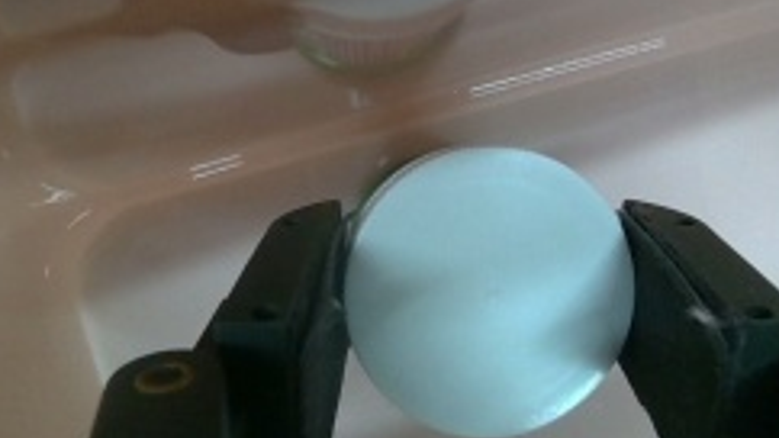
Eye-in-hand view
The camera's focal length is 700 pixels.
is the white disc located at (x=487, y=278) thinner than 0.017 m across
No
